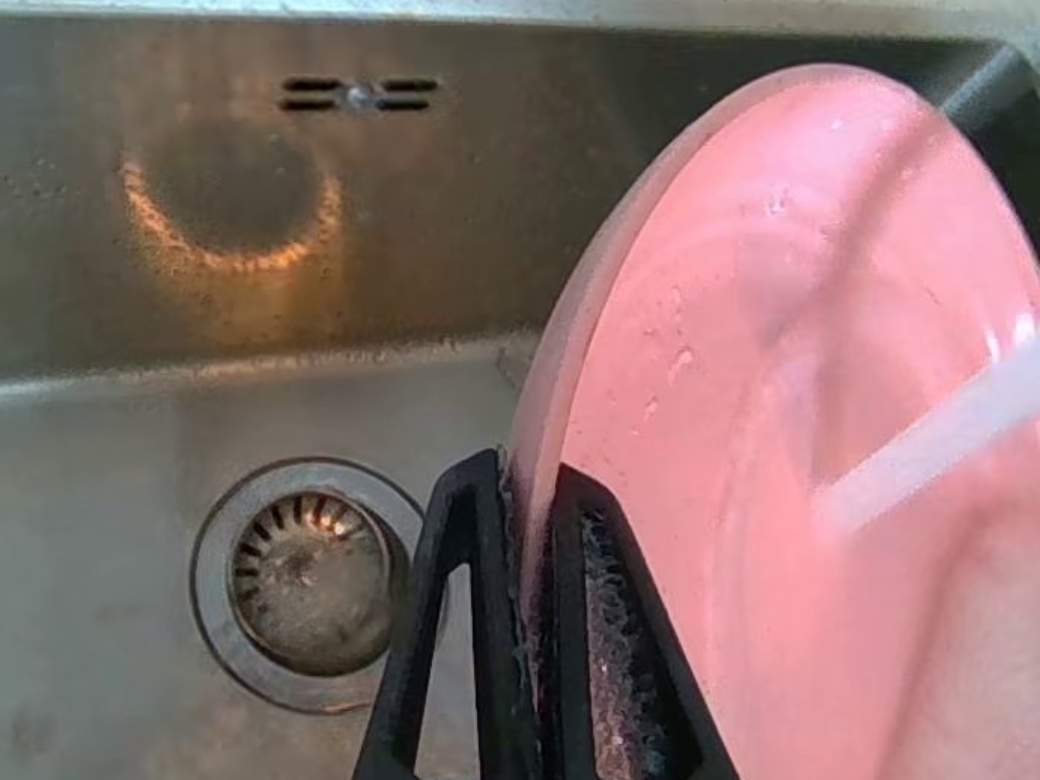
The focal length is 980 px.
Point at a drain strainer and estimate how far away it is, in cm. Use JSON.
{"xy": [310, 532], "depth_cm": 42.7}
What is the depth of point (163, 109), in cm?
27.1
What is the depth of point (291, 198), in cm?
32.5
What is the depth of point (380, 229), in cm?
35.5
